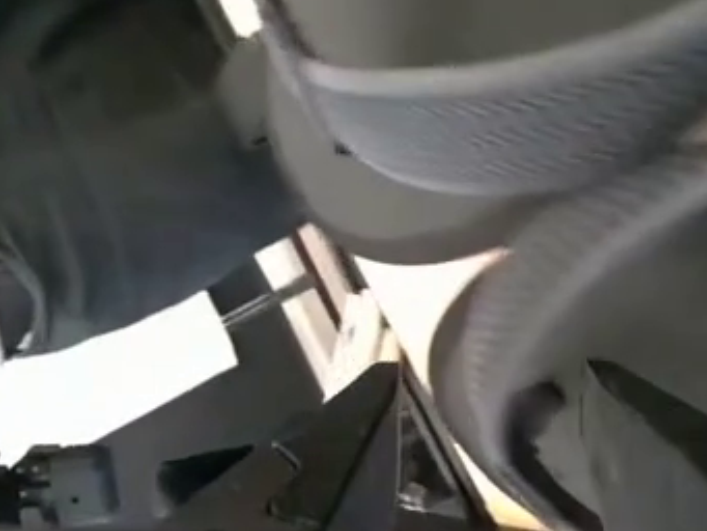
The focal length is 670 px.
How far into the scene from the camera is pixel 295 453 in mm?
73

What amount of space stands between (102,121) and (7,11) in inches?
3.39

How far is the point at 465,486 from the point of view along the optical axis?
270mm

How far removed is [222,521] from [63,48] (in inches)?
18.67

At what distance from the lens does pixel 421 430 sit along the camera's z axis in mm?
271

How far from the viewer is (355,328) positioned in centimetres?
26.4

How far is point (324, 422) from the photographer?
0.261 ft

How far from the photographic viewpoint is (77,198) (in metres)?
0.47

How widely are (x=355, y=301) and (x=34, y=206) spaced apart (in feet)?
0.97

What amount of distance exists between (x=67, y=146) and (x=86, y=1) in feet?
0.33

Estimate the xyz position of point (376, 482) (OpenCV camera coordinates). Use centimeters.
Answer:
(0.3, 2.6, 8.1)

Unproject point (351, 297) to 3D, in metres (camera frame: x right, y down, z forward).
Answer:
(0.000, 0.013, 0.264)

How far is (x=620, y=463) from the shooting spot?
0.08 metres

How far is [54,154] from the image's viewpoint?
465 millimetres

